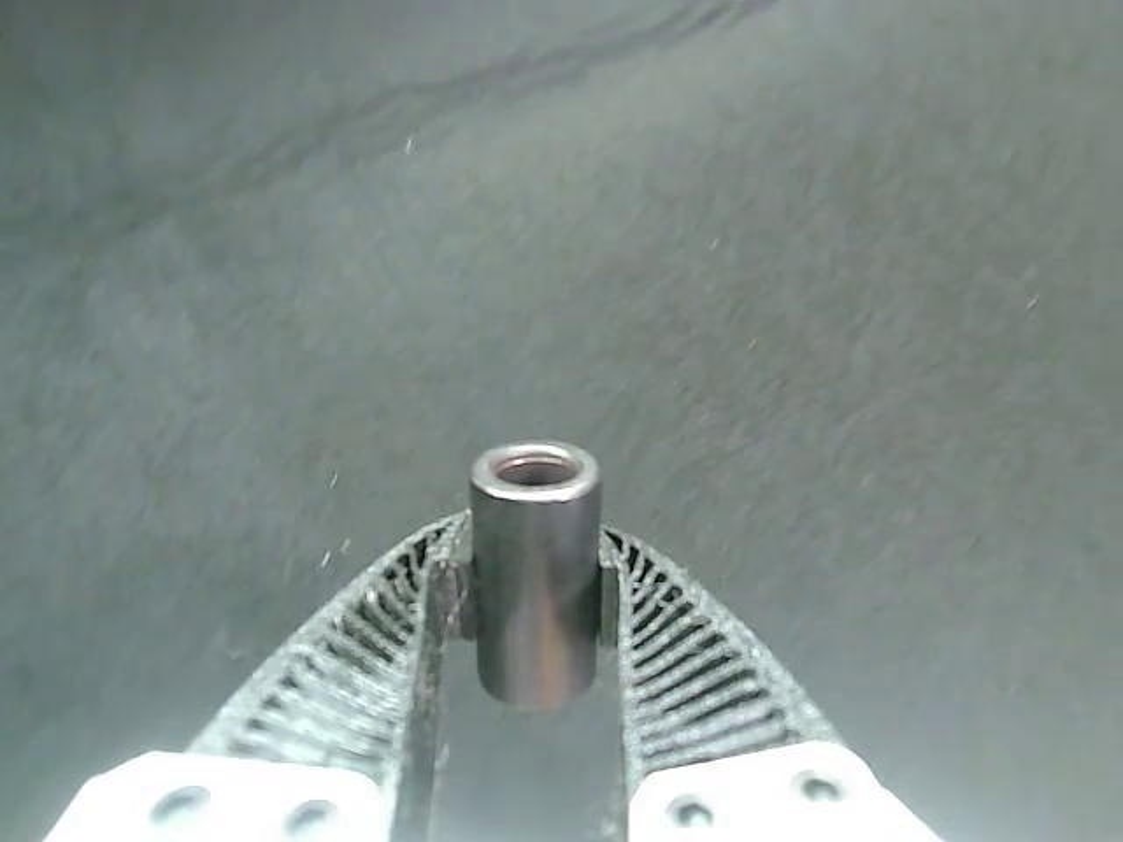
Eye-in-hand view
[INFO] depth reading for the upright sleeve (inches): 4
